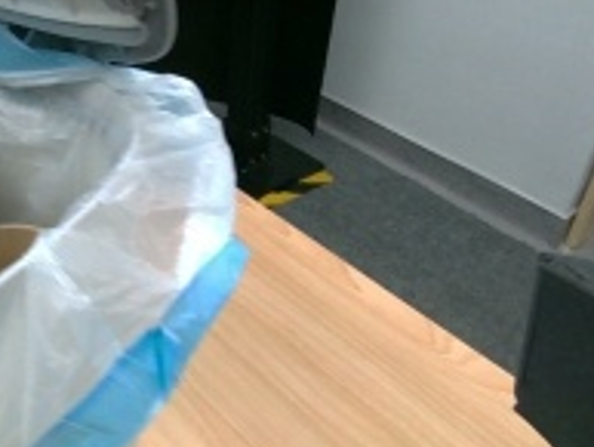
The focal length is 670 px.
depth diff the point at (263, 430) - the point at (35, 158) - 0.151 m.
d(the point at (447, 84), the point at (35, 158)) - 1.505 m.
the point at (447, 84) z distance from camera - 1.674 m.
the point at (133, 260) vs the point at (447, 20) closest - The point at (133, 260).
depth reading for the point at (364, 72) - 1.838 m.
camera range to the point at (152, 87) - 0.256 m.
